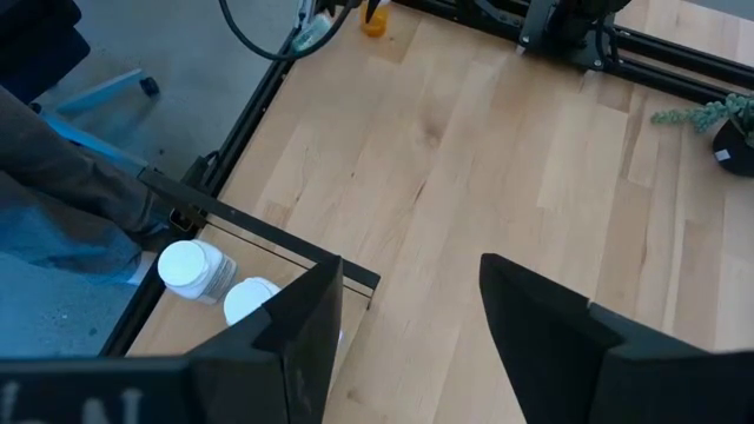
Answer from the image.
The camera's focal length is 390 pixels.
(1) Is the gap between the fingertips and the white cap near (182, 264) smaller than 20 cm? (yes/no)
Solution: no
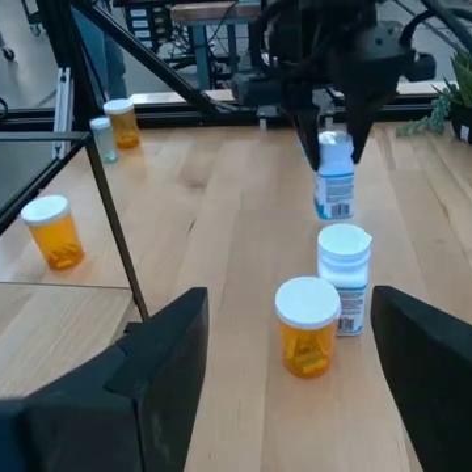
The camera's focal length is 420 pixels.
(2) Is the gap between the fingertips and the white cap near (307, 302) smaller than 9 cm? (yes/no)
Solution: no
